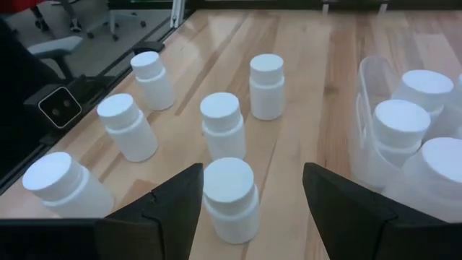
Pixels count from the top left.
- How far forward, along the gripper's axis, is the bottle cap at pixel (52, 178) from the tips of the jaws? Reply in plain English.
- Something like 55 mm.
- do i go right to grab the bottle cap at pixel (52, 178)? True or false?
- False
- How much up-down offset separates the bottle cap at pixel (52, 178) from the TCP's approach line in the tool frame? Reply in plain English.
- Looks like 38 mm down.
